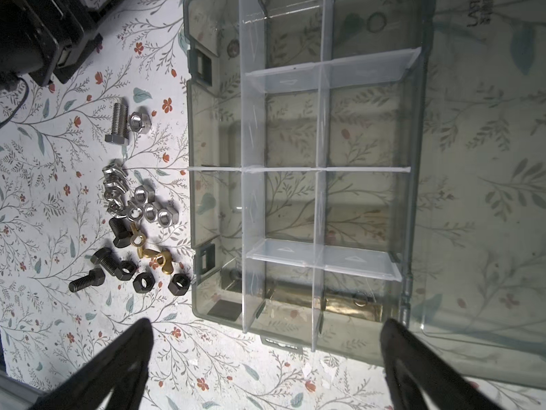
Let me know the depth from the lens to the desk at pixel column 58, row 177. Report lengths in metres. 0.368
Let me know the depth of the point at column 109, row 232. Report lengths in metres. 0.344
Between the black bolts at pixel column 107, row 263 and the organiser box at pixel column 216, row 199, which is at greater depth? black bolts
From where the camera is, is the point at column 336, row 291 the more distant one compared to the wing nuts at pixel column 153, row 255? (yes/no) no
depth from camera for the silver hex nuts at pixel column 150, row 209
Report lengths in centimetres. 30.5
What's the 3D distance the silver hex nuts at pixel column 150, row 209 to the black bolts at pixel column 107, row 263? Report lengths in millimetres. 110
